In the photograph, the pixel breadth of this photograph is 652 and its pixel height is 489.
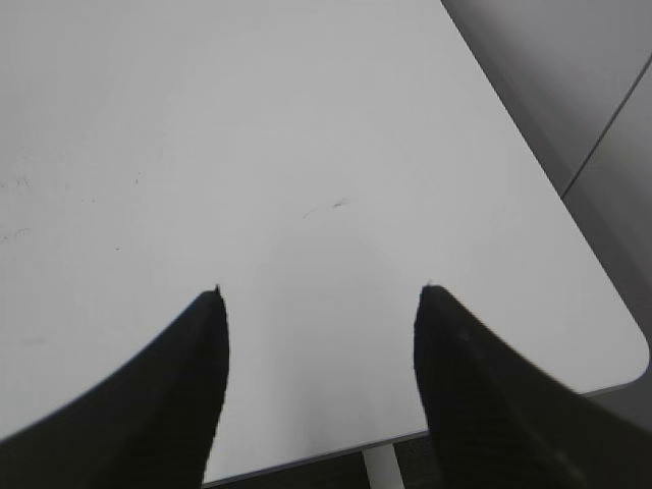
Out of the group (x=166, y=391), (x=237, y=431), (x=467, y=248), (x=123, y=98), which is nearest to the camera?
(x=166, y=391)

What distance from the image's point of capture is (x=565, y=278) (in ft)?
1.122

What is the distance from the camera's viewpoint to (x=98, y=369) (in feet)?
1.043

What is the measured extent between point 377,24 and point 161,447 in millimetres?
495

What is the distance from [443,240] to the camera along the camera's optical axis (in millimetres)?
361

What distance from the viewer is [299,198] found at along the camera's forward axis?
386mm

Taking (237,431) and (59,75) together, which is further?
(59,75)

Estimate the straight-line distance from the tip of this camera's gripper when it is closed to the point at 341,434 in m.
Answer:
0.195

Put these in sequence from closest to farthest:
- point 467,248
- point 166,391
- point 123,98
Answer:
point 166,391, point 467,248, point 123,98

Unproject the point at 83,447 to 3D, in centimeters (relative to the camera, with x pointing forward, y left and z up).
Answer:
(6.2, 3.0, -2.7)

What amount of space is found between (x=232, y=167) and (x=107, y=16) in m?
0.253

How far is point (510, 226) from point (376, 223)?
9.8 centimetres

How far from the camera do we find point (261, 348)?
32.0 centimetres

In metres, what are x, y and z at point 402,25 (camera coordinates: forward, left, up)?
(0.502, -0.075, 0.200)

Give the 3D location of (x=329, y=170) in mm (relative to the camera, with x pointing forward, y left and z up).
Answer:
(400, -1, 45)

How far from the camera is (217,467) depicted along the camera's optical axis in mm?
284

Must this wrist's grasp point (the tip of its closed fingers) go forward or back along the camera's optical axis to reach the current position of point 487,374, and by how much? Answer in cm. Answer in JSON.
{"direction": "back", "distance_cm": 4.0}

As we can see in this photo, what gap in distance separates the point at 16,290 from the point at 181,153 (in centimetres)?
15.6

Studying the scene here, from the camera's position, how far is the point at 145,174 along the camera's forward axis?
40.3 centimetres

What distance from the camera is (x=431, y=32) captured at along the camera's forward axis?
496 mm

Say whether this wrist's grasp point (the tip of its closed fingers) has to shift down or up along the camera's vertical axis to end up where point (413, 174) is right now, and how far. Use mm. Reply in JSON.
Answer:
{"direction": "up", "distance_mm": 66}

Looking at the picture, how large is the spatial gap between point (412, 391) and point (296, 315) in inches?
3.44

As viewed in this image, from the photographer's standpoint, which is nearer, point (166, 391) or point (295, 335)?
point (166, 391)

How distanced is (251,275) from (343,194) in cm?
9.6

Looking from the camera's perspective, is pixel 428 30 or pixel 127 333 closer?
pixel 127 333

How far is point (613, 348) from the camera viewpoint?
314mm

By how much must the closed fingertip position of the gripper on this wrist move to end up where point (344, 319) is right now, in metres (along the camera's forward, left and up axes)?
(0.208, -0.012, -0.036)
